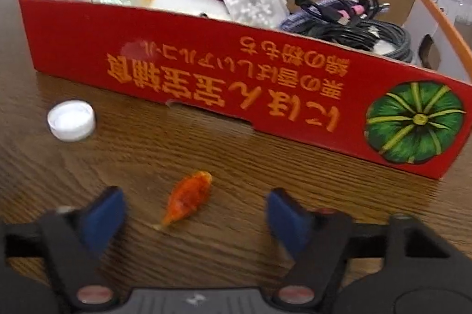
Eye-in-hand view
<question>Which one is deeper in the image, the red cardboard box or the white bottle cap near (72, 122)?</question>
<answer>white bottle cap</answer>
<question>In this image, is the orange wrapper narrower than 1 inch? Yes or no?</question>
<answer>yes</answer>
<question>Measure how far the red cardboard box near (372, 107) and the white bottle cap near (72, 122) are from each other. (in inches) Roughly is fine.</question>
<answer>7</answer>
